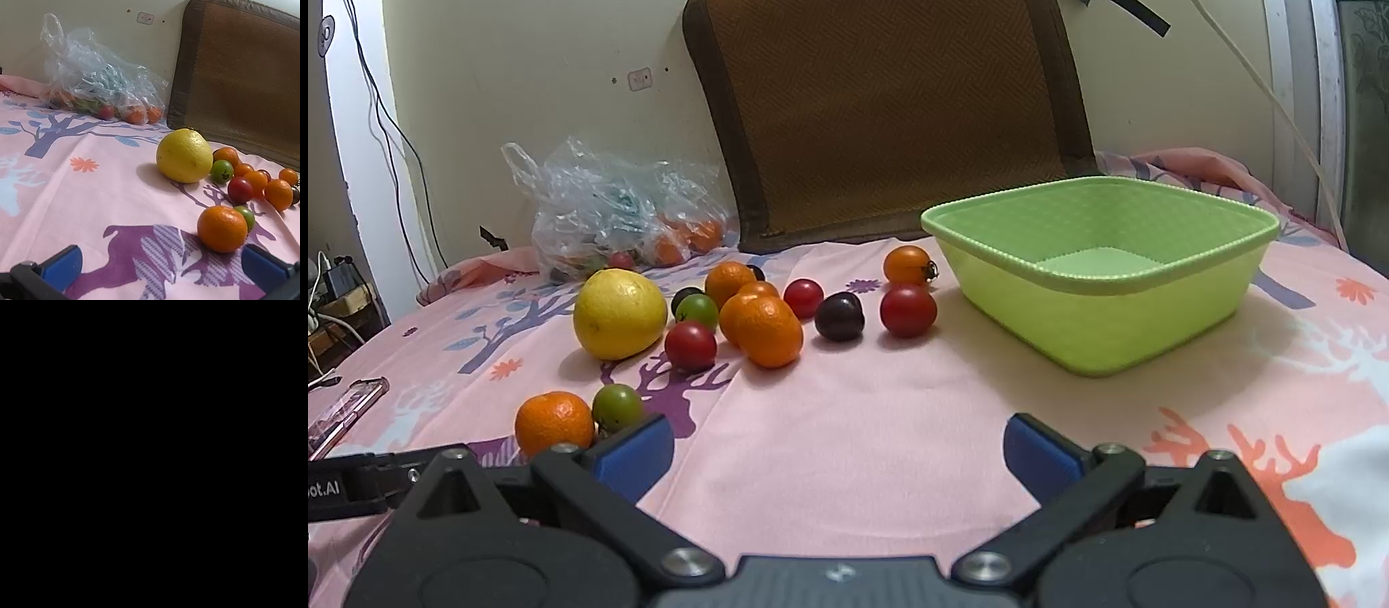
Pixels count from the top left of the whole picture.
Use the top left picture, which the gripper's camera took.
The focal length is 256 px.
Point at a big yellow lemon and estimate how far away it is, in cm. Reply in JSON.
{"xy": [184, 155], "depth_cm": 25.8}
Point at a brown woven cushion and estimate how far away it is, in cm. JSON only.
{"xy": [254, 80], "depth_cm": 47.8}
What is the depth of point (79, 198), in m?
0.207
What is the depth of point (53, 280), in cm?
10.2
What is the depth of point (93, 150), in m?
0.292
